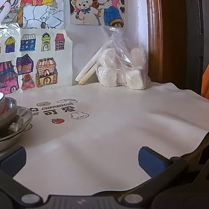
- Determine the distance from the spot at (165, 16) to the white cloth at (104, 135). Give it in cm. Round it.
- 61 cm.
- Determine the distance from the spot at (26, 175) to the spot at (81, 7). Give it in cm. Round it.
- 60 cm.
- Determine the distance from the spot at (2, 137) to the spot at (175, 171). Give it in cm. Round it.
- 26 cm.
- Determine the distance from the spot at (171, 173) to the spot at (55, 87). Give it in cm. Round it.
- 59 cm.
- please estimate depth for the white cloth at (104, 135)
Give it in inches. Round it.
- 12 in.
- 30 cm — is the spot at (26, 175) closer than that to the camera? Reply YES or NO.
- YES.
